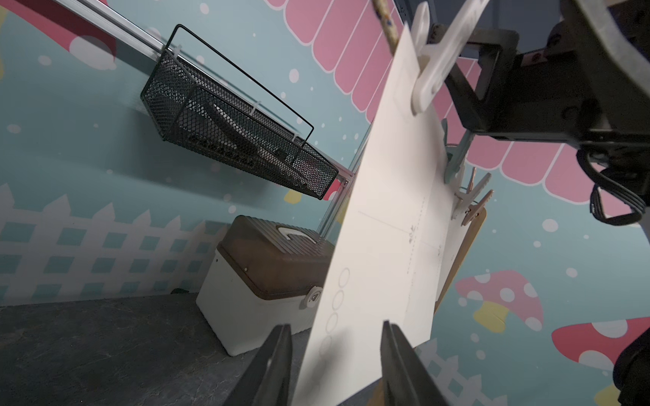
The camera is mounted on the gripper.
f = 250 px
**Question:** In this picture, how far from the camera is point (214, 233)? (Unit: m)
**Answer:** 0.651

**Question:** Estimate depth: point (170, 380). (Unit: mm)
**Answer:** 412

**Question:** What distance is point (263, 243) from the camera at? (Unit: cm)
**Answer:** 51.7

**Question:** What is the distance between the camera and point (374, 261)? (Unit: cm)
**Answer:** 12.4

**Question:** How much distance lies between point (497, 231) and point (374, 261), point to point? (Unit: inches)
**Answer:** 28.1

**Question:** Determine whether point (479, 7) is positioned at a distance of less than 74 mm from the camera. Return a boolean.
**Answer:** False

